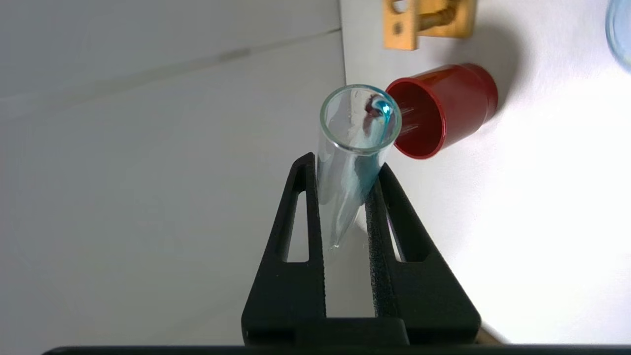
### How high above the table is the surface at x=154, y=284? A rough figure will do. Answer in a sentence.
Its height is 0.38 m.

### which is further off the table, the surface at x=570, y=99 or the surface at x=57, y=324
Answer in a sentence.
The surface at x=57, y=324 is higher.

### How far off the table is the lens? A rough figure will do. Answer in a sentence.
The camera is at 0.31 m.

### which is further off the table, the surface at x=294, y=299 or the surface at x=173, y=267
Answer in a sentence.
The surface at x=173, y=267 is higher.

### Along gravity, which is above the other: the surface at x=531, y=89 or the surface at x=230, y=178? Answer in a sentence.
The surface at x=230, y=178 is higher.

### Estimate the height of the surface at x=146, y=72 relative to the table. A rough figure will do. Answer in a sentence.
Its height is 0.28 m.

